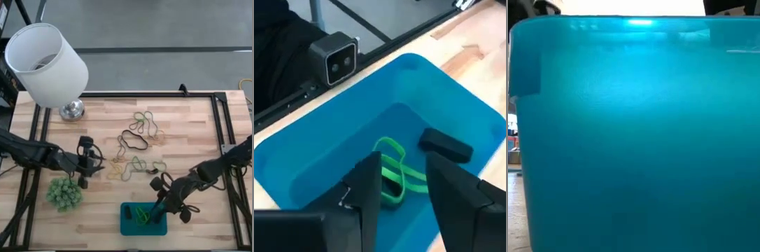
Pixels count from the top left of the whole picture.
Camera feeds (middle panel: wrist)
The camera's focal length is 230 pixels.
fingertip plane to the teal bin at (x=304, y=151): 0.085 metres
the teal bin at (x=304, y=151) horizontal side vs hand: left
